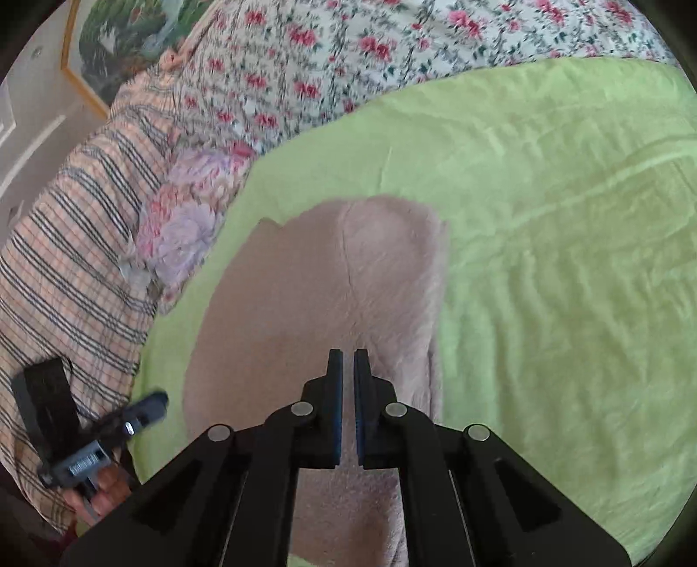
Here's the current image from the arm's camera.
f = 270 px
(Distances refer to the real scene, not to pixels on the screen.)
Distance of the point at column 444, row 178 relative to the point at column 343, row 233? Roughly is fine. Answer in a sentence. The point at column 444, row 178 lies at a distance from the point at column 343, row 233 of about 0.14 m.
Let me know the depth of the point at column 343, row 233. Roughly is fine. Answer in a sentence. From the lens, the point at column 343, row 233 is about 0.21 m away.
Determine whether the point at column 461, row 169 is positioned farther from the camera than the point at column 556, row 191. yes
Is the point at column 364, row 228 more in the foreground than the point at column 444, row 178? yes
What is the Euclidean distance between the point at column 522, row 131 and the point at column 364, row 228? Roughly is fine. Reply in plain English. Straight-line distance, the point at column 522, row 131 to the point at column 364, row 228: 0.22 m.
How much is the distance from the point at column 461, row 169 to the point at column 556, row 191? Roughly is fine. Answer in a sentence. The direct distance between the point at column 461, row 169 and the point at column 556, row 191 works out to 0.10 m.
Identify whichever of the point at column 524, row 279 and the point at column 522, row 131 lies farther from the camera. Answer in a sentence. Of the point at column 524, row 279 and the point at column 522, row 131, the camera is farther from the point at column 522, row 131.
